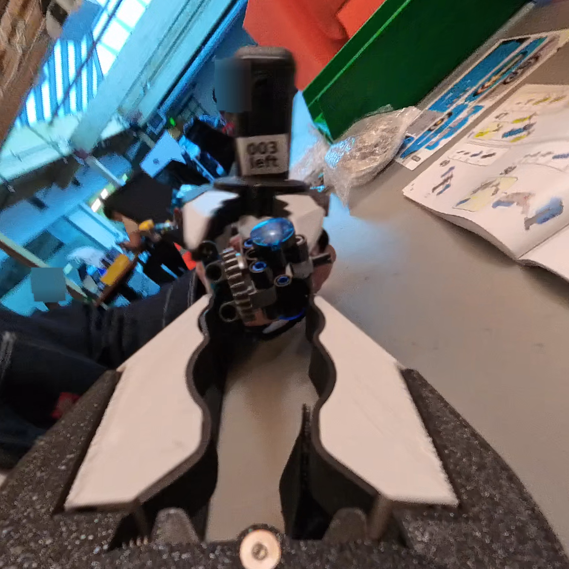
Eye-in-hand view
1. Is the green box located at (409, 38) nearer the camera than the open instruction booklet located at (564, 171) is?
no
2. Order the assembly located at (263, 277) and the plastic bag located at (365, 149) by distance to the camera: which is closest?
the assembly
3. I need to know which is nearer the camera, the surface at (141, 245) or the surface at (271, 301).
the surface at (271, 301)
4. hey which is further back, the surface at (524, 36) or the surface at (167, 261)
the surface at (167, 261)
